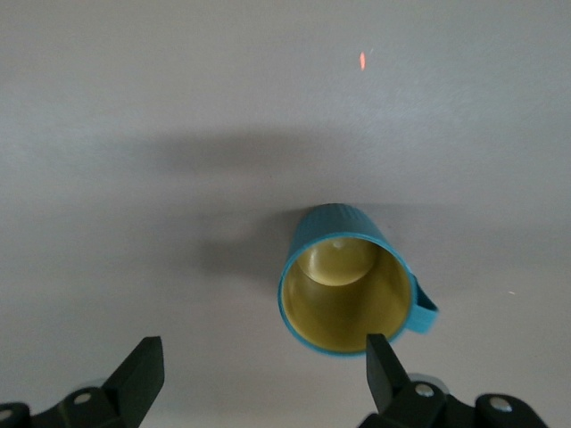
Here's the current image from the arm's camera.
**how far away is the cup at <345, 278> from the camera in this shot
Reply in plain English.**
Somewhere near 29.7 cm.

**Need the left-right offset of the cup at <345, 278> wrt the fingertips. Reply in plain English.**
For the cup at <345, 278>: 6.2 cm to the right.

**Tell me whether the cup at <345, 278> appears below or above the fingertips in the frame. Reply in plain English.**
The cup at <345, 278> appears above the fingertips in the frame.

